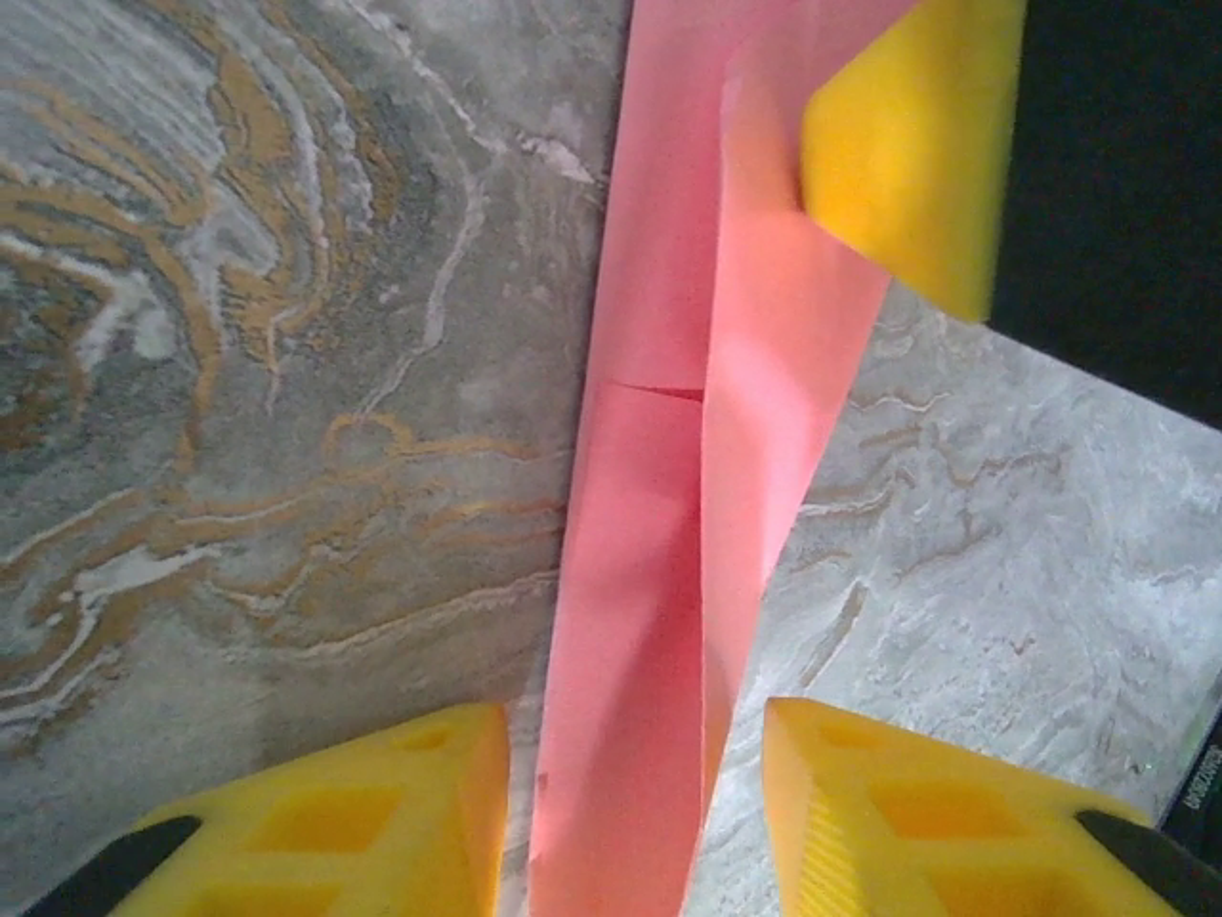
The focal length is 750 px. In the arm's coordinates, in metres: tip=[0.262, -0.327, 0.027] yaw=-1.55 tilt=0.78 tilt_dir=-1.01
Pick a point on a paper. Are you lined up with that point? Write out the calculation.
Paper: at (659, 575)
Spot straight below the gripper: (584, 717)
Gap right in the picture: about 0.010 m
Gap up in the picture: about 0.018 m
Picture right, in the arm's axes = (cos(yaw), sin(yaw)) = (cos(-1.55), sin(-1.55)) = (0.021, -1.000)
Picture up, in the arm's axes = (-sin(yaw), cos(yaw)) = (1.000, 0.021)
Move = gap right * picture right + gap up * picture up = 0.010 * (0.021, -1.000) + 0.018 * (1.000, 0.021) = (0.018, -0.010) m
Goal = tip + move = (0.262, -0.327) + (0.018, -0.010) = (0.280, -0.337) m
Length of the move = sqrt(0.018^2 + (-0.010)^2) = 0.021 m
Lined up (within 0.02 m)? 0.021 >= 0.02, so no
